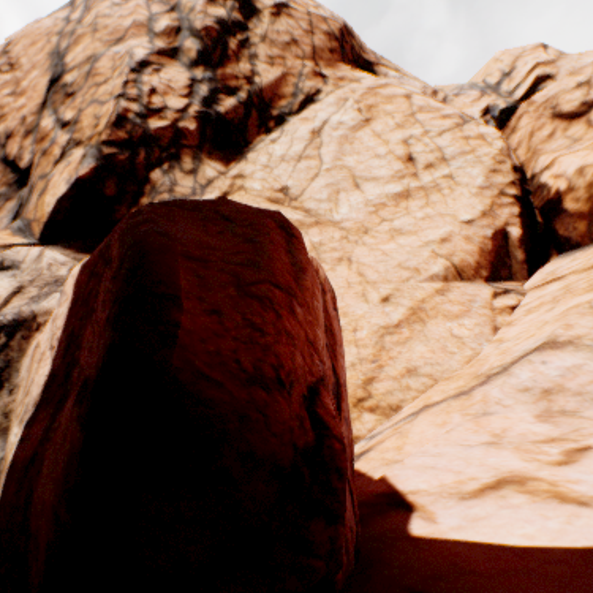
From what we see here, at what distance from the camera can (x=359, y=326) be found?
11.7 meters

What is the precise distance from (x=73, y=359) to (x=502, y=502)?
13.8ft

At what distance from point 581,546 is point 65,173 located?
56.4 ft

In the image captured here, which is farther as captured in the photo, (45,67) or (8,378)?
(45,67)

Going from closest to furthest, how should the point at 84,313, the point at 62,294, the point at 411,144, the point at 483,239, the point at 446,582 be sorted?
the point at 446,582 < the point at 84,313 < the point at 62,294 < the point at 483,239 < the point at 411,144

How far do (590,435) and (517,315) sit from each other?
5.88 m

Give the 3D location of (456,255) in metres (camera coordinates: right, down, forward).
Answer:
(4.28, -1.03, 13.96)

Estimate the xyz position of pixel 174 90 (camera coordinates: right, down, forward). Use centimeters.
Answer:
(-440, -726, 1903)

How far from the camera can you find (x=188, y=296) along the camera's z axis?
2.74 meters

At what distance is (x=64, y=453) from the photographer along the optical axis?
8.80 feet

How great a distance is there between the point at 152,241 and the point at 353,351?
846cm

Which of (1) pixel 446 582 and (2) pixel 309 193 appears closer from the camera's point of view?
(1) pixel 446 582

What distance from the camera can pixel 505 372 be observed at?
8.77 m

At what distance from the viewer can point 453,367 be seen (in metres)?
10.7

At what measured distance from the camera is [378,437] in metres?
8.79

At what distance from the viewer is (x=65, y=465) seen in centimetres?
252

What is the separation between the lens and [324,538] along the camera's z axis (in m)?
2.71

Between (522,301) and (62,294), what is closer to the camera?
(62,294)

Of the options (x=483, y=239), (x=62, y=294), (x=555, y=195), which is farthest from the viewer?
(x=555, y=195)

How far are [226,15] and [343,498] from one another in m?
22.8

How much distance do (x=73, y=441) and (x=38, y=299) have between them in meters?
4.21

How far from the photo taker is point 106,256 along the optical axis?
4.42 m

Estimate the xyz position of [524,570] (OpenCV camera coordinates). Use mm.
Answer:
(1746, 2103, 3714)
